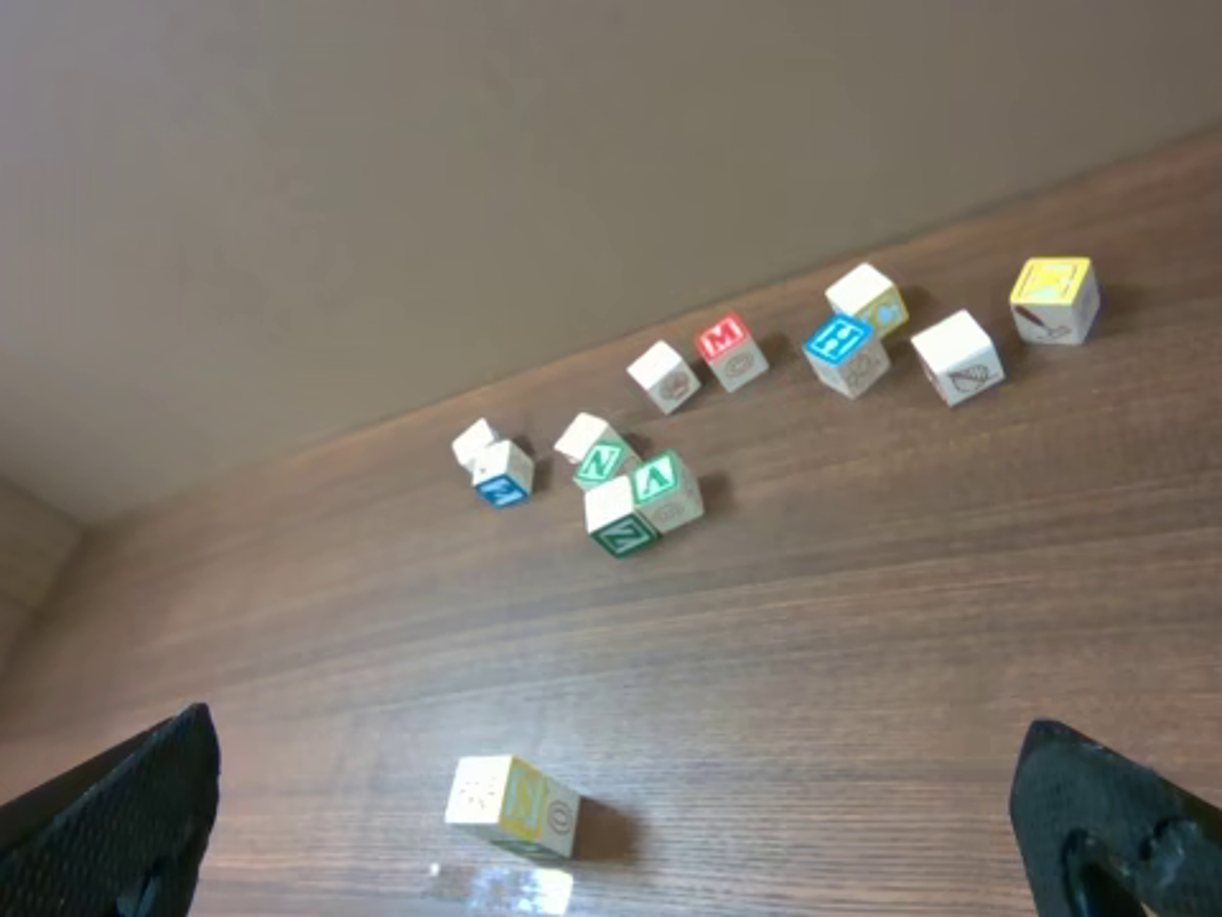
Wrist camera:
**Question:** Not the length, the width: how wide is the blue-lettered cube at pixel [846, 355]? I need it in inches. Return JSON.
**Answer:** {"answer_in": 1.5}

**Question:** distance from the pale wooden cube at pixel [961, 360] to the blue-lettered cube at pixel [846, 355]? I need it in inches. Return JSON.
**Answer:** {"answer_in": 2.4}

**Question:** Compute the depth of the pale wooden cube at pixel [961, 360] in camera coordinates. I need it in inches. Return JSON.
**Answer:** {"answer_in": 16.0}

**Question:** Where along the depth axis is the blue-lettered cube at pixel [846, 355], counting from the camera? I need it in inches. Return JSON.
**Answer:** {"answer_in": 17.6}

